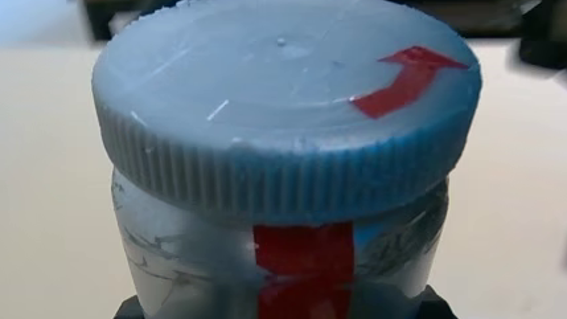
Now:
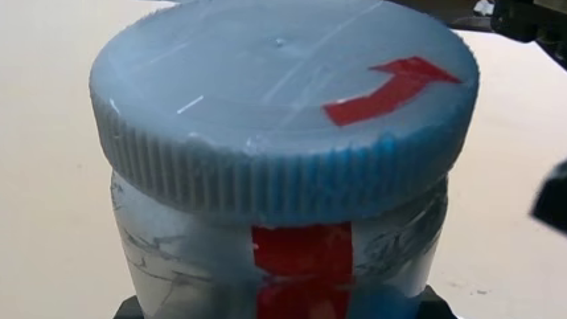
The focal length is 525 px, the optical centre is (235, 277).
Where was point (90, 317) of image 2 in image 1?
out of view
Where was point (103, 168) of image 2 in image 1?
hidden
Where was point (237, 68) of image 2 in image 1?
moved
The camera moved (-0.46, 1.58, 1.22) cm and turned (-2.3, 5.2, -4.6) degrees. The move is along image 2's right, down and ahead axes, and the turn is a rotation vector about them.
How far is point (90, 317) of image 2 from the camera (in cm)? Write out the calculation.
In image 1: out of view, so can't triangulate
Depth by eye ~ 25.5 cm
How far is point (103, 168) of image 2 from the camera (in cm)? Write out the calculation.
In image 1: hidden, so can't triangulate
Depth by eye ~ 36.0 cm
